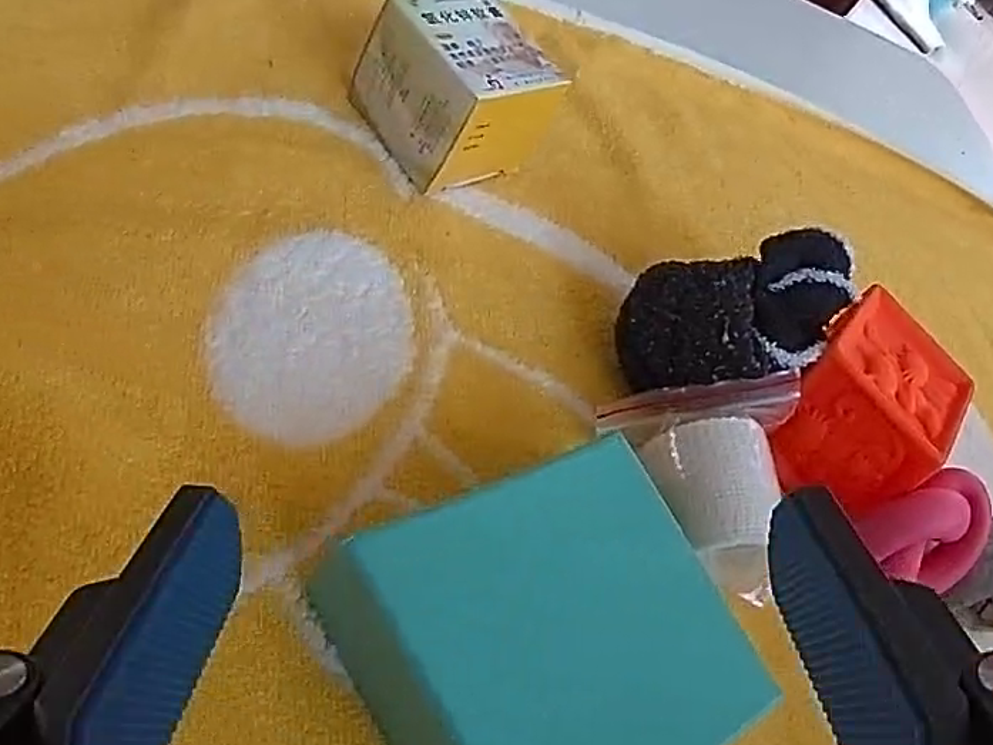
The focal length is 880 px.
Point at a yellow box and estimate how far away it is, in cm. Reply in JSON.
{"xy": [455, 89], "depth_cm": 26.0}
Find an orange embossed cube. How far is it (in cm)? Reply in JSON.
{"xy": [882, 403], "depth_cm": 24.3}
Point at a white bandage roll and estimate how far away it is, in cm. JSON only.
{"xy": [715, 467], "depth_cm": 21.9}
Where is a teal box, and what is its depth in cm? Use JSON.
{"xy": [542, 647], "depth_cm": 17.1}
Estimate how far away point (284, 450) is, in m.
0.21
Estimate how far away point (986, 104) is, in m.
2.89
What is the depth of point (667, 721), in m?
0.17
